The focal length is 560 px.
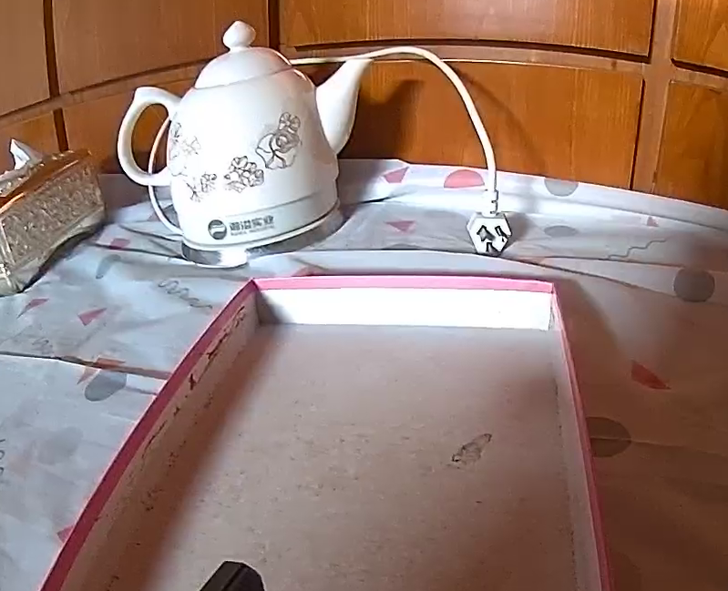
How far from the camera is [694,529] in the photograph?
183mm

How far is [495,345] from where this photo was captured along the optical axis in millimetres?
310

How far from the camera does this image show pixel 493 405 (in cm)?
26.2

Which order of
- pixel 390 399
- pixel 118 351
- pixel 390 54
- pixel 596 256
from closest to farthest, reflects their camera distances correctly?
1. pixel 390 399
2. pixel 118 351
3. pixel 596 256
4. pixel 390 54

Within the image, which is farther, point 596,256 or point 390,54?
point 390,54

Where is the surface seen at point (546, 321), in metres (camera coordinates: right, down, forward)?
(0.106, 0.014, 0.315)

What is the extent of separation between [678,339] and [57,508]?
1.211 ft

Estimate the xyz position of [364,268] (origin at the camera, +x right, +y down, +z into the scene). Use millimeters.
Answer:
(0, -20, 404)

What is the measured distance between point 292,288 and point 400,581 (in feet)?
0.675

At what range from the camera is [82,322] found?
413mm

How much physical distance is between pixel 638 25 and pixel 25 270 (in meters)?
0.638

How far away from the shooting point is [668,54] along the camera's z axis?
436 mm

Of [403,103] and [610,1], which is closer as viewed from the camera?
[610,1]

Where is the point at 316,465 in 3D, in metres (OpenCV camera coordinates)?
(-0.022, 0.074, 0.239)

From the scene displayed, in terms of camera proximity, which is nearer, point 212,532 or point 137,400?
point 212,532

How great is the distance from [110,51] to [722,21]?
70.1 centimetres

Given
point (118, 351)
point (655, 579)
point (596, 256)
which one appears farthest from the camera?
point (596, 256)

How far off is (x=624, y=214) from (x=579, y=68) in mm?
149

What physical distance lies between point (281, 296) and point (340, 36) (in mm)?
332

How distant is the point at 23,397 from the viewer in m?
0.331

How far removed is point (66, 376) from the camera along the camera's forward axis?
13.51 inches

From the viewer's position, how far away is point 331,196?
503 millimetres

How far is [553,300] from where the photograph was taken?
0.301 m
